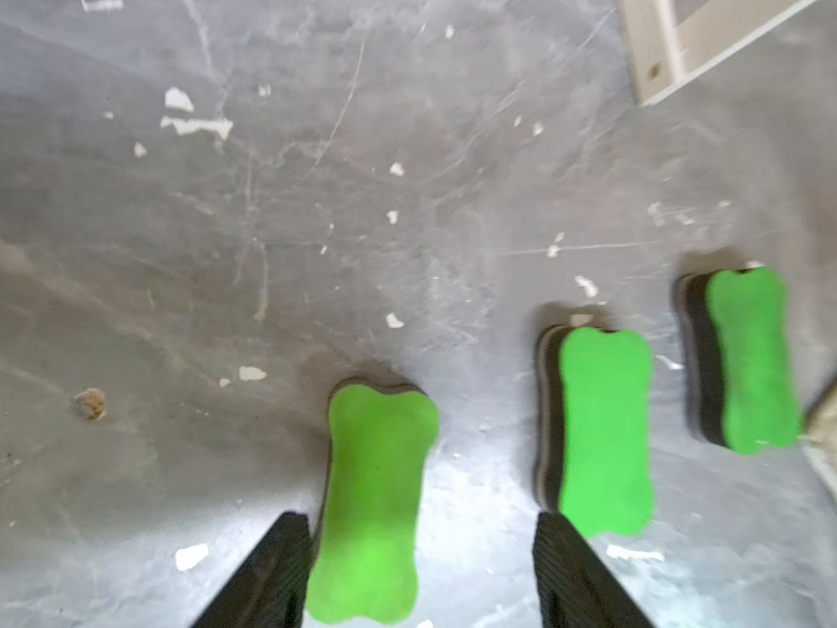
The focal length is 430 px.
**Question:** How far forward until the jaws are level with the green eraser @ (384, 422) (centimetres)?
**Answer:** About 4.7 cm, forward only.

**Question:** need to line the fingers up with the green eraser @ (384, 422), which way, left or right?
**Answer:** Easy: left.

